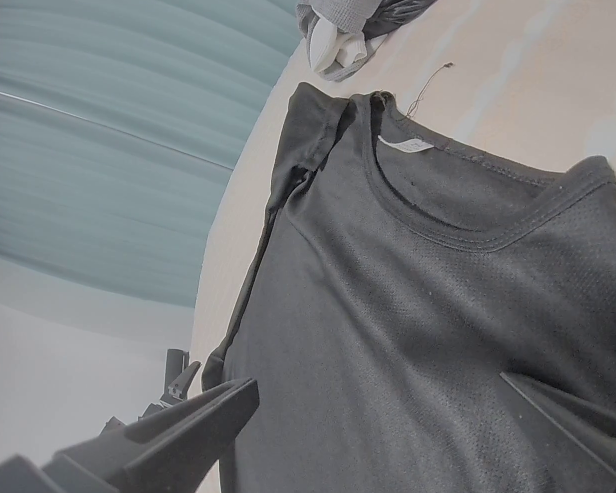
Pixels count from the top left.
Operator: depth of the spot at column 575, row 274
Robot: 0.06 m
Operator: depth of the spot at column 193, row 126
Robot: 1.47 m
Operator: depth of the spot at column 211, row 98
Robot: 1.37 m
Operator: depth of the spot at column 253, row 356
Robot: 0.32 m
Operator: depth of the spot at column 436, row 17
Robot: 0.17 m
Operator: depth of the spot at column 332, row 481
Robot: 0.14 m
